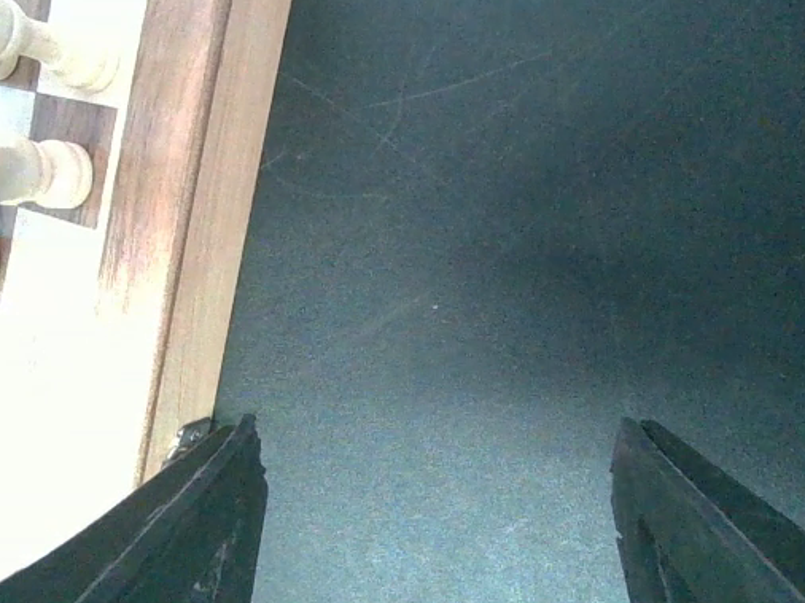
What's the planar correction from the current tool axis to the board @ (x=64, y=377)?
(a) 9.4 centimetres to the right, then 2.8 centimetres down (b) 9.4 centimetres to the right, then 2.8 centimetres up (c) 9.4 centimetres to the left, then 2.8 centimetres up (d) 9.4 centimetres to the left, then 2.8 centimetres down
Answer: d
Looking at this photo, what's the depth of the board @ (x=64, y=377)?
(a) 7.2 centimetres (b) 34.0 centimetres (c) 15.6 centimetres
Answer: c
